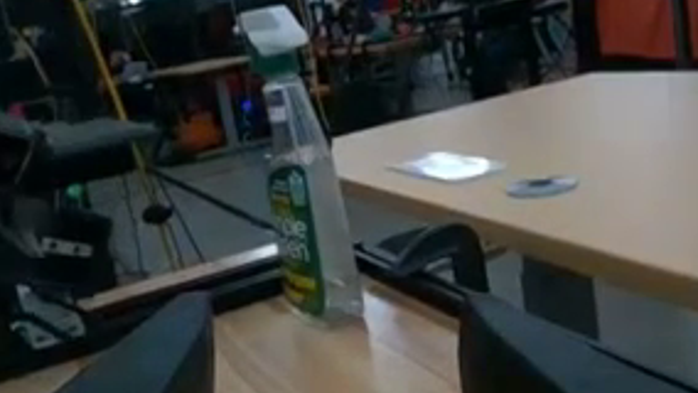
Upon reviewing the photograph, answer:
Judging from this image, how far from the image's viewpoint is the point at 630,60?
3581 mm

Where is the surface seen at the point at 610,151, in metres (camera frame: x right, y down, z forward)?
(0.301, -0.053, 0.972)

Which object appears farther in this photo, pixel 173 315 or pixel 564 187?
pixel 564 187

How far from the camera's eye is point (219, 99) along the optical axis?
4808mm

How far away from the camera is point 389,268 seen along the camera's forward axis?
2.511ft

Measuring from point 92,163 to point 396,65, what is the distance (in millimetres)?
3089

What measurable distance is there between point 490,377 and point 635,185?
30.61 inches

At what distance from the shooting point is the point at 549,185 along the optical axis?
2.868 ft

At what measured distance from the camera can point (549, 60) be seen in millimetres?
3897

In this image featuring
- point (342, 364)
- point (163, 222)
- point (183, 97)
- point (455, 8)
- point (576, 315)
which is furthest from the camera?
point (183, 97)

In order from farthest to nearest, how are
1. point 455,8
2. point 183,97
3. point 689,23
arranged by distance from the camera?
1. point 183,97
2. point 455,8
3. point 689,23

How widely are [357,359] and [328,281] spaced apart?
0.09m

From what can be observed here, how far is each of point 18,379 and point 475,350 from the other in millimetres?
666

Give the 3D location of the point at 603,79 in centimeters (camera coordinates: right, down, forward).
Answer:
(43.6, -20.3, 144.7)

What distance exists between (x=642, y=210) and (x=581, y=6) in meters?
3.23

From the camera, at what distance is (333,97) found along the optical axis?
385.0 centimetres

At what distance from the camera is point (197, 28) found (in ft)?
16.61

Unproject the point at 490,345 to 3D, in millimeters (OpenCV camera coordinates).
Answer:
(16, 18, 98)

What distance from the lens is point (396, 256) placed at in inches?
31.04

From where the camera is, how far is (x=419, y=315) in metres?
0.70

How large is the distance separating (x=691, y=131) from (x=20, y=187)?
30.55 inches

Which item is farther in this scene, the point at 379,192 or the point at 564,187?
the point at 379,192

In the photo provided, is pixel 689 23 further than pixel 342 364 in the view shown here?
Yes
